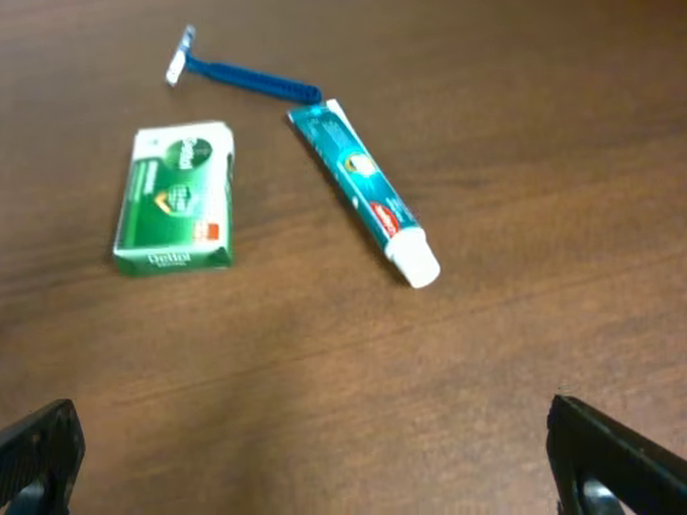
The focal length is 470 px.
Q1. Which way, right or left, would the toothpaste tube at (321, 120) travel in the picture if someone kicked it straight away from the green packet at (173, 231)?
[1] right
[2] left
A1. 1

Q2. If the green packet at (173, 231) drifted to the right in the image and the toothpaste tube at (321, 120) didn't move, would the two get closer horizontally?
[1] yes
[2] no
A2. 1

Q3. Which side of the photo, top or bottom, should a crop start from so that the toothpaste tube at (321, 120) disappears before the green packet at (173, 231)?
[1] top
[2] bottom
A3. 1

